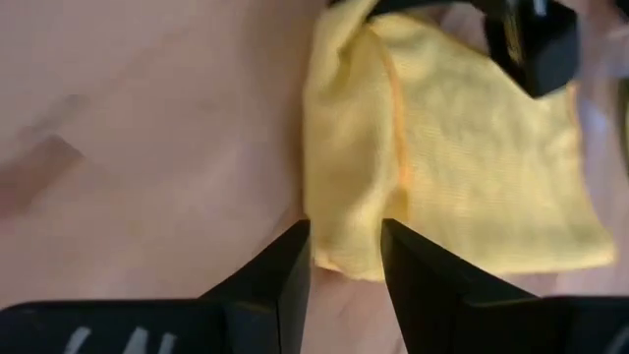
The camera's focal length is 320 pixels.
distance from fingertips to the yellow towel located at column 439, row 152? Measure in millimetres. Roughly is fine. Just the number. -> 94
